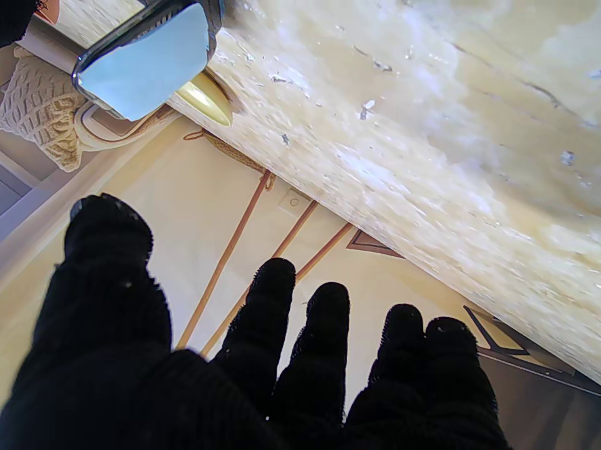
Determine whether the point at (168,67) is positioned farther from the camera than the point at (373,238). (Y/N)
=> N.
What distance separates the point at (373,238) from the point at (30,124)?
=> roughly 25.7 inches
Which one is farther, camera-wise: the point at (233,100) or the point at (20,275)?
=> The point at (20,275), by depth.
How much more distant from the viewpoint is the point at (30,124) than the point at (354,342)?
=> It's 3.5 inches deeper.
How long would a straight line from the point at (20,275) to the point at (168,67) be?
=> About 22.6 inches.
